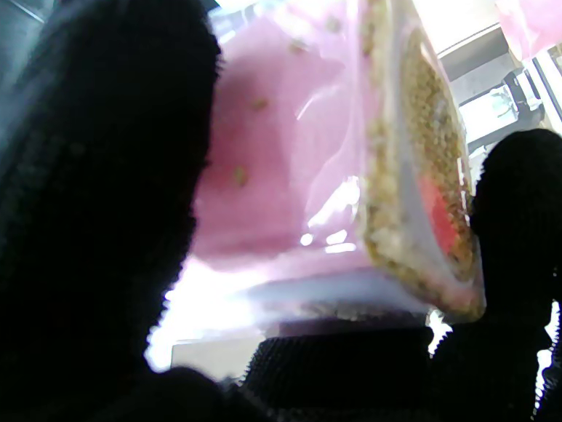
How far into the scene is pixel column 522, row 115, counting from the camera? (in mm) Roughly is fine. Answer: 651
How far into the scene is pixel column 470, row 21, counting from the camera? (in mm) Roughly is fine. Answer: 740
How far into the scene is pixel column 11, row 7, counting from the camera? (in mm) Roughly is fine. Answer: 2667
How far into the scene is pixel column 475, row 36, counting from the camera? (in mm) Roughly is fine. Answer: 718
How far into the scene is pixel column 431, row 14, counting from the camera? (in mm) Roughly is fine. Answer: 801
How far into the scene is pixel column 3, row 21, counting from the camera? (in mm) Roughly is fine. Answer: 2623
